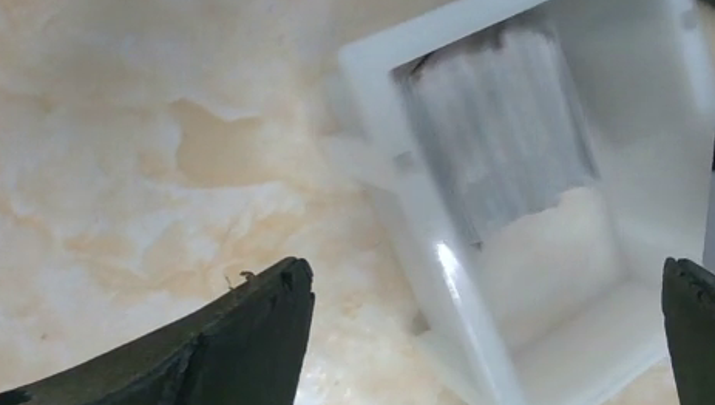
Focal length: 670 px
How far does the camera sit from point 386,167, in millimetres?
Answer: 185 mm
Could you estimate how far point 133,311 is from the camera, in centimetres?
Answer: 24.5 cm
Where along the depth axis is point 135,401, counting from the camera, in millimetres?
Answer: 81 mm
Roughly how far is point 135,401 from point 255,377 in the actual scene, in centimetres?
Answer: 3.8 cm
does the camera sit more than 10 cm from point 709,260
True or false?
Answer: true
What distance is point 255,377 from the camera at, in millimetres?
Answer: 118 mm
